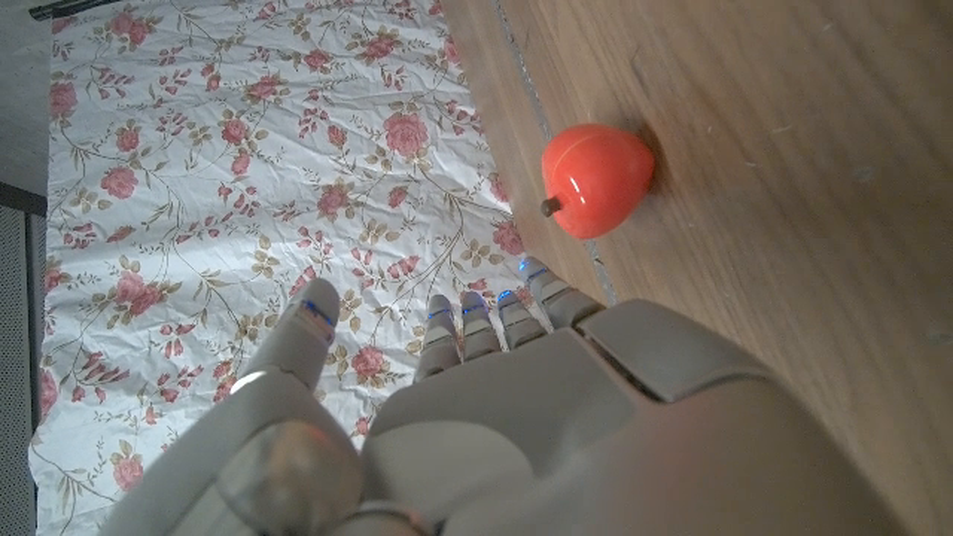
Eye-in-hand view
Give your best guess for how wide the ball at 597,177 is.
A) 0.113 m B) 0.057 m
B) 0.057 m
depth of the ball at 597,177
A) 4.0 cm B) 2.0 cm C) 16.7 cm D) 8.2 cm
C) 16.7 cm
